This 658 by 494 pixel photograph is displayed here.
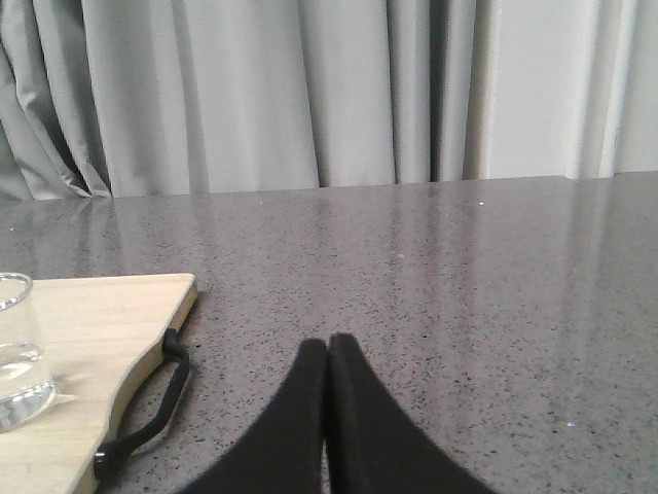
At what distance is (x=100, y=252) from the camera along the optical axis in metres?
0.505

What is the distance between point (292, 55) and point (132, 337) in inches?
18.69

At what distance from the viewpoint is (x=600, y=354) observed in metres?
0.307

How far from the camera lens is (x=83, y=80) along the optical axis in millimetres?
667

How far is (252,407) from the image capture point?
10.69 inches

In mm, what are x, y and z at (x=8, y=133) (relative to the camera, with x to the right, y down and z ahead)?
(-433, -137, 679)

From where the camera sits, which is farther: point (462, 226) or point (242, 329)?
point (462, 226)

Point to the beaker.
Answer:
(15,355)

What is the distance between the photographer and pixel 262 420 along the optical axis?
0.260 ft

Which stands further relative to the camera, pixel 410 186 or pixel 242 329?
pixel 410 186

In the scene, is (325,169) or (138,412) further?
(325,169)

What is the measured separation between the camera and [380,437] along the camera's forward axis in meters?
0.074

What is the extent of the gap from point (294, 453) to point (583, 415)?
0.778 ft

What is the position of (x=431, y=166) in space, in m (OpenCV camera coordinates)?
(0.146, -0.103, 0.745)

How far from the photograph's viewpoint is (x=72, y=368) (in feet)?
0.922

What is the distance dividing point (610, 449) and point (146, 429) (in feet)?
0.711

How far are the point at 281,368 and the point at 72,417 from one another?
0.112 m

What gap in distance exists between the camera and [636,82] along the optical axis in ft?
2.274
